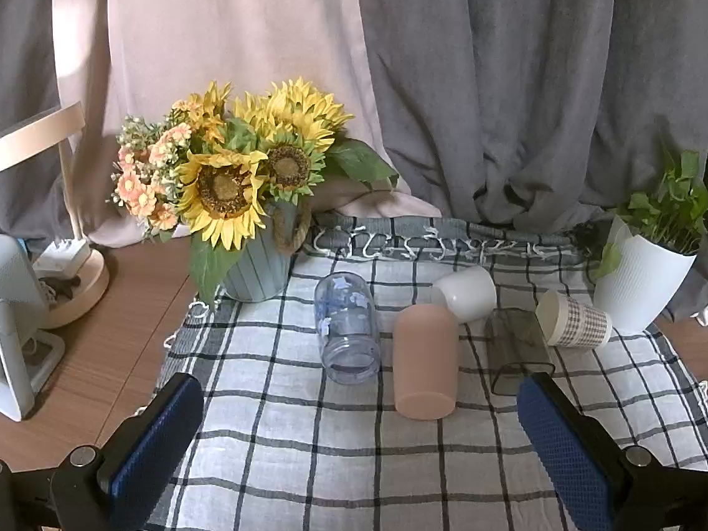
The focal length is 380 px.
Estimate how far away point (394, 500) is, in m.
0.295
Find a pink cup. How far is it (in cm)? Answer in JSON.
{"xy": [425, 361], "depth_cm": 36.4}
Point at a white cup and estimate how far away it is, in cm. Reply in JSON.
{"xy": [464, 292], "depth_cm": 45.0}
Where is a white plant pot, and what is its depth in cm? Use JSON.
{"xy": [641, 281], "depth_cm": 41.1}
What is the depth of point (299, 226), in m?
0.479
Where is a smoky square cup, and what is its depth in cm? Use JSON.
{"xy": [519, 350], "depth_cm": 36.7}
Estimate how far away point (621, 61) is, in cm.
41.0
